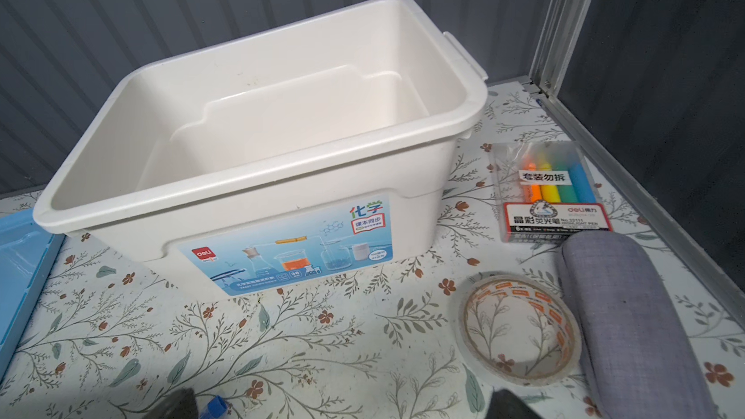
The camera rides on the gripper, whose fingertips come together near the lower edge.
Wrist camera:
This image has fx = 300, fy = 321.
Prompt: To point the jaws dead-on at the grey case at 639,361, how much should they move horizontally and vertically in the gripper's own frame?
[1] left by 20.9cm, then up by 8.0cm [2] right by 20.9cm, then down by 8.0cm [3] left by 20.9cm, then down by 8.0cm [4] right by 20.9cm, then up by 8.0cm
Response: 2

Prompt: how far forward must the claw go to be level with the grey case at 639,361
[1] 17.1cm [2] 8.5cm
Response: 2

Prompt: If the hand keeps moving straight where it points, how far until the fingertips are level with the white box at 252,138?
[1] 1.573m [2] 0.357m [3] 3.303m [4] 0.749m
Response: 2

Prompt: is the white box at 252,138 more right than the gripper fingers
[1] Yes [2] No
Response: 2

